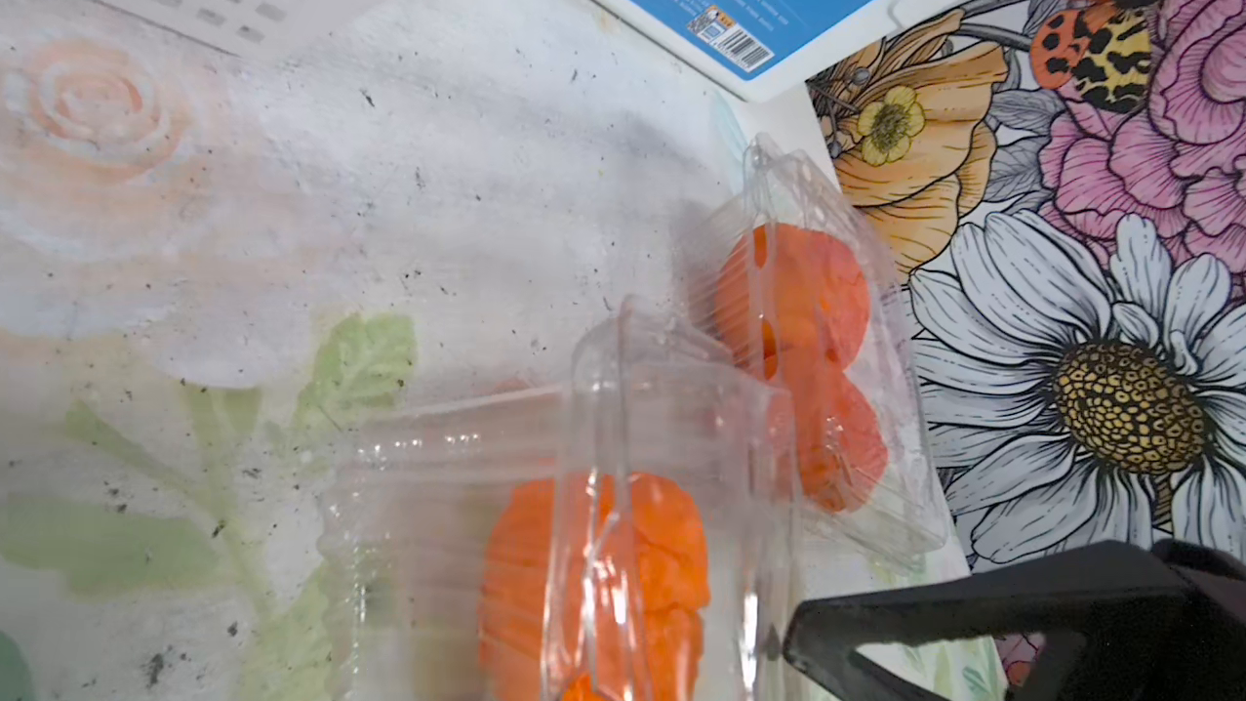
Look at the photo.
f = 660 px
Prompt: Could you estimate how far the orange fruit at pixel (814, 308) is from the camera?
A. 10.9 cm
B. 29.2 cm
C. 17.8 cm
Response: B

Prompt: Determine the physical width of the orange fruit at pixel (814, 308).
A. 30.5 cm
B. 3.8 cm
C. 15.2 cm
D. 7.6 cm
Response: D

